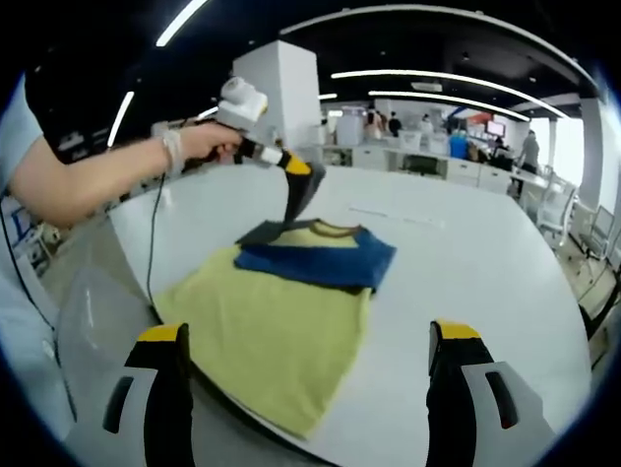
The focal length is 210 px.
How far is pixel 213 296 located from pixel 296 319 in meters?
0.161

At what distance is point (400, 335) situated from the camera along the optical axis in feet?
0.795

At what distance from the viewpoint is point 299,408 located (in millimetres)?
166

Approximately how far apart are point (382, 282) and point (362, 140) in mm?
2991

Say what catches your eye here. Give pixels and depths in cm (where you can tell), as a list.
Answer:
- collar [332, 231]: 51.7 cm
- cable [151, 254]
- yellow T-shirt [282, 337]: 25.8 cm
- white table [469, 263]: 34.9 cm

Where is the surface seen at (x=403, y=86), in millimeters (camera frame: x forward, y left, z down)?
(5244, -3135, -4970)

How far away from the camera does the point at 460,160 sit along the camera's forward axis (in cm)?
174.7

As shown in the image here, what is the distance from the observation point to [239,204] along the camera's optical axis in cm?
75.8

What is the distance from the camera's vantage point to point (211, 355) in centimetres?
22.7

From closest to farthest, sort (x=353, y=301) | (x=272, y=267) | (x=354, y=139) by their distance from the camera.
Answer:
1. (x=353, y=301)
2. (x=272, y=267)
3. (x=354, y=139)

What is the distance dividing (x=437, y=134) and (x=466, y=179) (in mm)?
621

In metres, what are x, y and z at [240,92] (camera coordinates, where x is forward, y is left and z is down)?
(0.231, 0.097, -0.198)

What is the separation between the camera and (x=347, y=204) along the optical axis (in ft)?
2.217

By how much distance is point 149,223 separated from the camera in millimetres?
695

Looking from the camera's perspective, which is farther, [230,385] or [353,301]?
[353,301]

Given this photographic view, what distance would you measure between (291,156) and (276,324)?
0.855ft

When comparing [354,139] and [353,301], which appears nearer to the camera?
[353,301]

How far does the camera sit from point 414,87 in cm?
456.1
